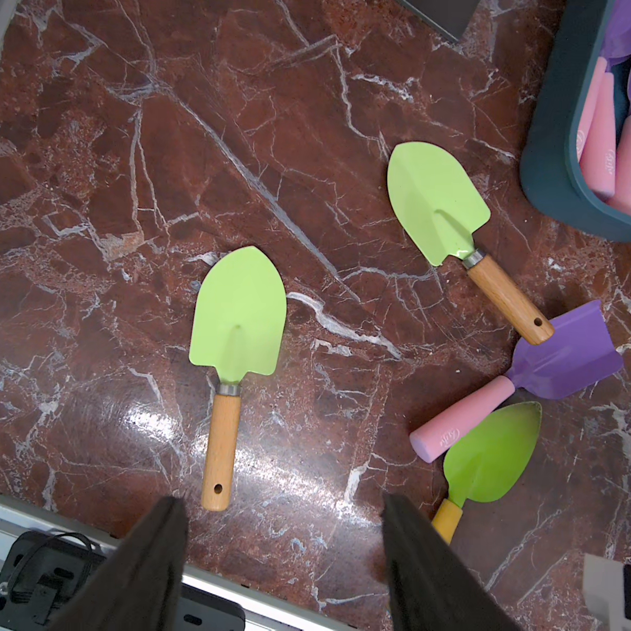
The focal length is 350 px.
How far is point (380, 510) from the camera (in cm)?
32.1
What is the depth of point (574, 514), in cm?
34.5
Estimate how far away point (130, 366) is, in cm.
28.8
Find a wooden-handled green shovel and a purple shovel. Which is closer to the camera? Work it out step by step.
Wooden-handled green shovel: pixel (240, 298), depth ≈ 28.7 cm
Purple shovel: pixel (577, 358), depth ≈ 32.2 cm
Depths: 28.7 < 32.2
Closer to the camera: wooden-handled green shovel
